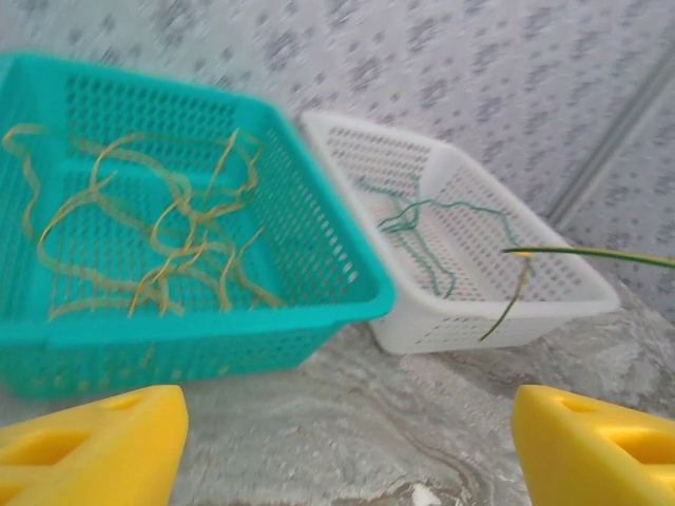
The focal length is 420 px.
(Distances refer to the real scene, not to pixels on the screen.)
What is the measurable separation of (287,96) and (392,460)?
42.1cm

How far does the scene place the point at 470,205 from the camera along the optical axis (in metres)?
0.57

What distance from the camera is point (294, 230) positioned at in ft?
1.28

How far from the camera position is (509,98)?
2.127ft

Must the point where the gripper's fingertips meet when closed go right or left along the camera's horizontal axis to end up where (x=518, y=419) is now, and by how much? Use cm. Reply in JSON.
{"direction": "right", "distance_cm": 3.8}

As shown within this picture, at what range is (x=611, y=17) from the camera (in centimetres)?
61.8

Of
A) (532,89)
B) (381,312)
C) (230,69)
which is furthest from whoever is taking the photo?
(532,89)

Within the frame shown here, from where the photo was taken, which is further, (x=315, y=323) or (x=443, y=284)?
(x=443, y=284)

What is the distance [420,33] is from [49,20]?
15.93 inches

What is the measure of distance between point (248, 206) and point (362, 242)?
8.21 inches

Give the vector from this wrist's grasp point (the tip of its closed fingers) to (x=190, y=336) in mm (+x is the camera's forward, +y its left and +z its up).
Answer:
(110, 76, -6)

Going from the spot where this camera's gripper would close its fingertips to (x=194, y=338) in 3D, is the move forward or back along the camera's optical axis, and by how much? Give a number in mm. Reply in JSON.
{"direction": "forward", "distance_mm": 113}

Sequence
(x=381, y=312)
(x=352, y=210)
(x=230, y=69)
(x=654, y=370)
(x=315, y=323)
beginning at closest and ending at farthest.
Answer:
1. (x=315, y=323)
2. (x=381, y=312)
3. (x=352, y=210)
4. (x=230, y=69)
5. (x=654, y=370)

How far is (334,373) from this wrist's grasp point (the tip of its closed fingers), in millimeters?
262

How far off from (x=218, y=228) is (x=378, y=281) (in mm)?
219

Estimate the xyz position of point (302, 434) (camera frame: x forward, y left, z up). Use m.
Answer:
(0.294, 0.029, -0.129)

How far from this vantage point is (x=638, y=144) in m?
0.76

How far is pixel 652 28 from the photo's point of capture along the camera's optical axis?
66.2cm

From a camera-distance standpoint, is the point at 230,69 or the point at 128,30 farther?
the point at 230,69

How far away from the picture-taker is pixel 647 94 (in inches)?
28.70

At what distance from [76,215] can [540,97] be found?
67.6 cm

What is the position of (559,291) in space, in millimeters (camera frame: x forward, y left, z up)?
(448, -236, -41)

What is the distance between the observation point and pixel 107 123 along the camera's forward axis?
43.1 centimetres

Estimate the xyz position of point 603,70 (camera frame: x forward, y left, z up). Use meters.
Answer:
(0.681, -0.435, 0.306)

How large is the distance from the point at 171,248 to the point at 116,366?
171 millimetres

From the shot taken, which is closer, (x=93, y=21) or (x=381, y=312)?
(x=381, y=312)

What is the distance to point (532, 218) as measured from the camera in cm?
49.5
